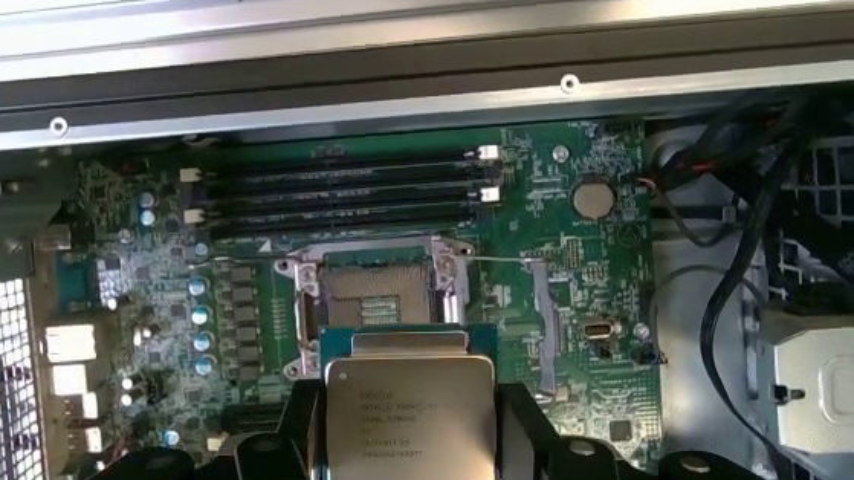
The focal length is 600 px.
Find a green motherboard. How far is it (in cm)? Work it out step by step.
Location: (207, 228)
Opposite edges: (116, 310), (651, 293)
Span in the image = sqrt((651 - 116)^2 + (310 - 293)^2) = 535 px
Actual span ≈ 28.1 cm
Depth = focal length * actual span / span in the image = 600 * 28.1 / 535 = 31.5 cm
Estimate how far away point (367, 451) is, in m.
0.135
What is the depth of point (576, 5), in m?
0.331
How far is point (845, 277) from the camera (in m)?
0.244
